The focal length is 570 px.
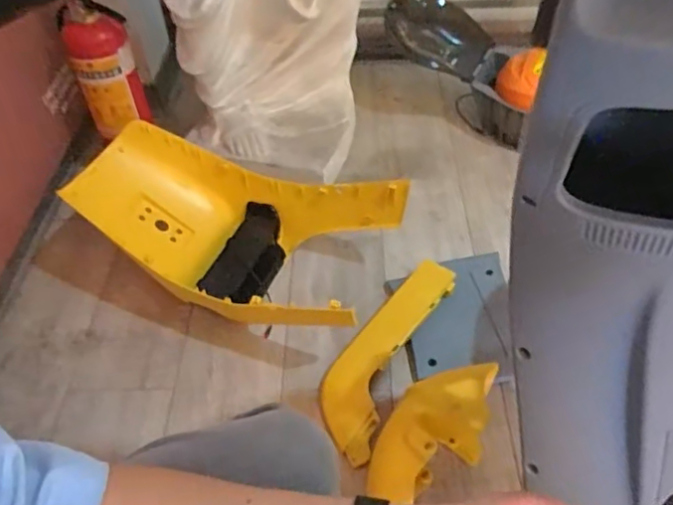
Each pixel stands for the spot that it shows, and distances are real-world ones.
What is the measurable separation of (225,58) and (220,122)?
184mm

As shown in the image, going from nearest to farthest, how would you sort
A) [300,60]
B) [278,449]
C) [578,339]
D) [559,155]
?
1. [559,155]
2. [278,449]
3. [578,339]
4. [300,60]

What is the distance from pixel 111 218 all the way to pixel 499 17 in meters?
1.462

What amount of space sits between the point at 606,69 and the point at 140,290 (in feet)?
3.457

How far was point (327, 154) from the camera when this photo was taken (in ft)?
4.472

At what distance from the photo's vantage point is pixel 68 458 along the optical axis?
0.366 metres

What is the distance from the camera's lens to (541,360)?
1.886 feet

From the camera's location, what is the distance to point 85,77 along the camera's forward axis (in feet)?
3.814

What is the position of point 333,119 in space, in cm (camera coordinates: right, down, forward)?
(-0.7, -32.8, 141.8)

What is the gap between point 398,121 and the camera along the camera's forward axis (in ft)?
5.226

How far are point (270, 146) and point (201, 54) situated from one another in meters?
0.282

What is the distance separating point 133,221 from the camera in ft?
3.761

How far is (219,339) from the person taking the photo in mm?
1112

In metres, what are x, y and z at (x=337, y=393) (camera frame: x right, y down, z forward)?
(0.002, 0.252, 1.026)

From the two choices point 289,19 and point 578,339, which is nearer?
point 578,339

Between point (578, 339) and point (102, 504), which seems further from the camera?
point (578, 339)

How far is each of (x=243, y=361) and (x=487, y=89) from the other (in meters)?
0.911

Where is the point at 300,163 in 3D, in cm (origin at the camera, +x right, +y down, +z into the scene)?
(-8.4, -21.0, 135.4)

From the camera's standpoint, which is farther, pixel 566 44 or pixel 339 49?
pixel 339 49

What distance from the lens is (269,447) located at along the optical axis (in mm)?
421

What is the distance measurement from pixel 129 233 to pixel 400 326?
1.871 feet

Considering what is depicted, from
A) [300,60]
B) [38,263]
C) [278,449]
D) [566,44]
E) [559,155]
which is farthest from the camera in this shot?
[300,60]

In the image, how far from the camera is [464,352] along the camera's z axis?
1068 millimetres
